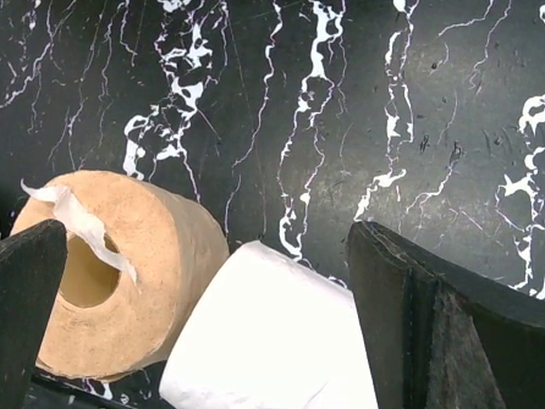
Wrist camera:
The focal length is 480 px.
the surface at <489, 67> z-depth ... 338 mm.
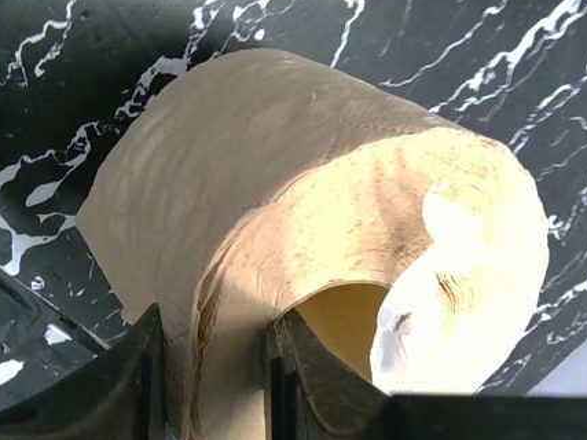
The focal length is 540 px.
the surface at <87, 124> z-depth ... 206 mm.
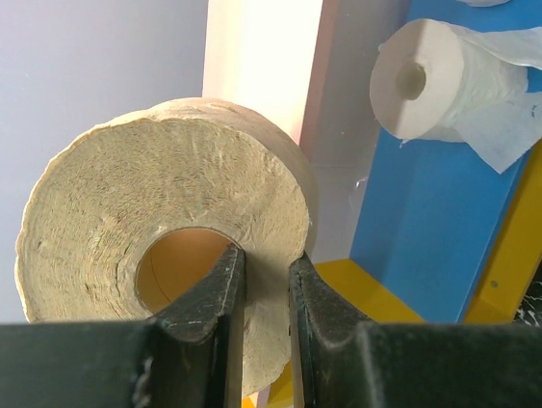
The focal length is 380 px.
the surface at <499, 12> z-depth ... 375 mm.
